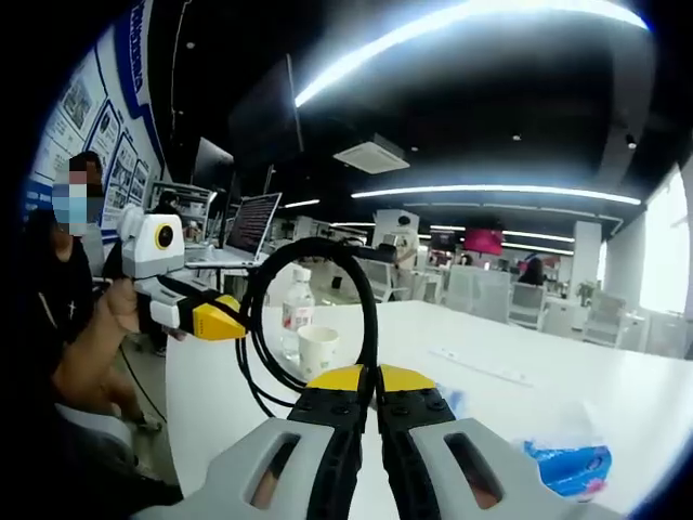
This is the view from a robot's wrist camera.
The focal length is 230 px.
Point 216,165 has a depth from the camera of 128 cm.
Depth-wise, point 480,218 exceeds point 252,398 by 473 cm.
The distance between the camera and point 291,119 comes out to 57 cm.
Along the camera's viewing axis, point 384,228 is 533 cm out.
